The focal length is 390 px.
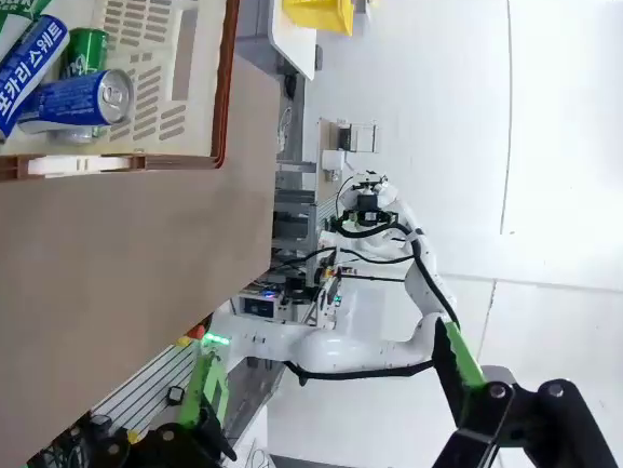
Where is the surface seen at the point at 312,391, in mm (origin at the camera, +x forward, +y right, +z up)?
(4127, 17, -1753)

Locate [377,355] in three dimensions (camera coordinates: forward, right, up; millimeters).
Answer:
(993, 175, -318)

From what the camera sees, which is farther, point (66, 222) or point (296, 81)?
point (296, 81)

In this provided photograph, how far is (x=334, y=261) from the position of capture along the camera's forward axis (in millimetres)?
3117

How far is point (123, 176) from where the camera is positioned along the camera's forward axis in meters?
0.518

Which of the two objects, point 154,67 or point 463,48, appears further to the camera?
point 463,48

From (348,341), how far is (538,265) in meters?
3.854

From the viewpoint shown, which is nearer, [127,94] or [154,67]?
[127,94]

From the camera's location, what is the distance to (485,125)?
3884 mm

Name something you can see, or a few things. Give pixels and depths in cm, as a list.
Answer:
- small green can (86,48): 34.6 cm
- basket (162,39): 37.5 cm

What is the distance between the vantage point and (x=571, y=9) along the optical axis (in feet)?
10.656

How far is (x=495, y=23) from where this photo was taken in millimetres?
3601

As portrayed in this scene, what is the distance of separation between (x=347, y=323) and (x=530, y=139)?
2.836 meters

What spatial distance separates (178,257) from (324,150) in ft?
6.699

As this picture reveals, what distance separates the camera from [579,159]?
11.745ft

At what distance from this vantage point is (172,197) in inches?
25.82

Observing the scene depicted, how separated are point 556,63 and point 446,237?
7.922 feet

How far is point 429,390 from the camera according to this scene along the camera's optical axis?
158.90 inches
